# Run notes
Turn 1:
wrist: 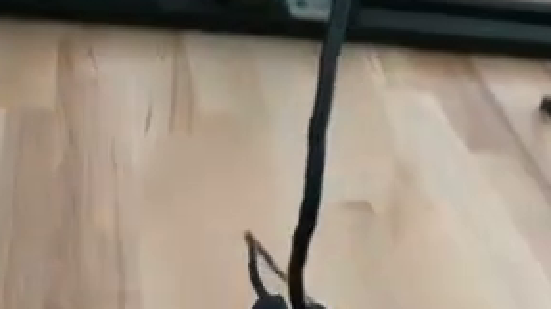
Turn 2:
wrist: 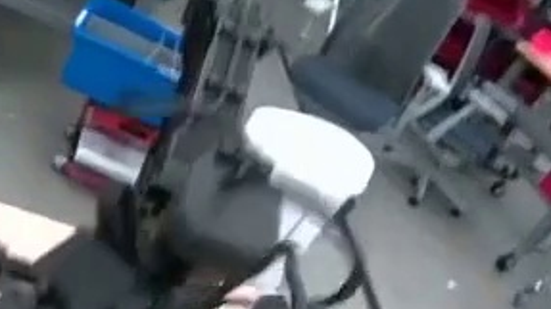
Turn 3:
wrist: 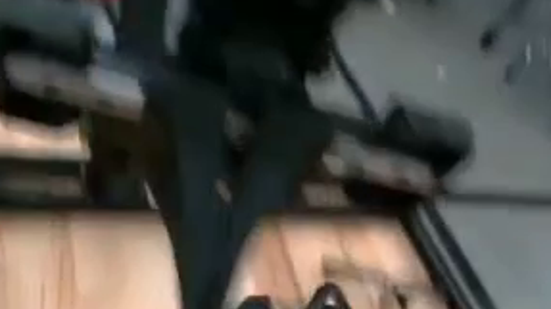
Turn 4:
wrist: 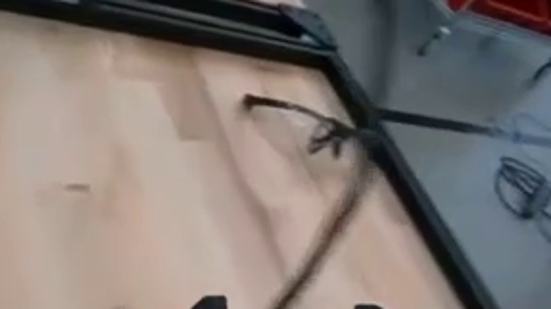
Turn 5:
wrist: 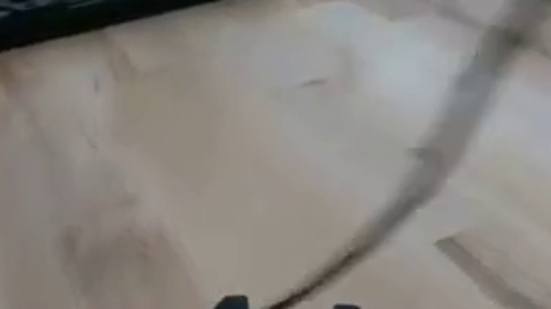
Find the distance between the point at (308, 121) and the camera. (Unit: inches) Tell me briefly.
13.4 inches.
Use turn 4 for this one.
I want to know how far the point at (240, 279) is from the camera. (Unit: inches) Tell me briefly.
Around 16.8 inches.
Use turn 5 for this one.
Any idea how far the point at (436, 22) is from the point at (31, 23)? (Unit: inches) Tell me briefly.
About 11.4 inches, straight-line.
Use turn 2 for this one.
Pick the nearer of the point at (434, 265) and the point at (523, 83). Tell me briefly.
Closer: the point at (434, 265)
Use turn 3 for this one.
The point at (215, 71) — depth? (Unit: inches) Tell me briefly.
Maybe 8.4 inches.
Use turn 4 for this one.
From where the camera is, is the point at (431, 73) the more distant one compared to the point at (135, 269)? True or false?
true
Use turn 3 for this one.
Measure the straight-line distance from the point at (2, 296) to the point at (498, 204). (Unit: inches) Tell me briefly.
My estimate is 84.1 inches.
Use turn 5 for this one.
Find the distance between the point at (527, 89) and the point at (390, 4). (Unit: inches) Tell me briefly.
It comes to 6.1 inches.
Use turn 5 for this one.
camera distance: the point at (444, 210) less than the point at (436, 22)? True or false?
true
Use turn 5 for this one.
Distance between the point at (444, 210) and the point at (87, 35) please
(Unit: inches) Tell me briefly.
About 12.2 inches, straight-line.
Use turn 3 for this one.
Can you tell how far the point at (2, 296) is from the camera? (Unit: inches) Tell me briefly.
Approximately 20.1 inches.
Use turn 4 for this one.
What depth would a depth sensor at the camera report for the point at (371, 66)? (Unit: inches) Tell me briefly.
Somewhere near 106.3 inches.
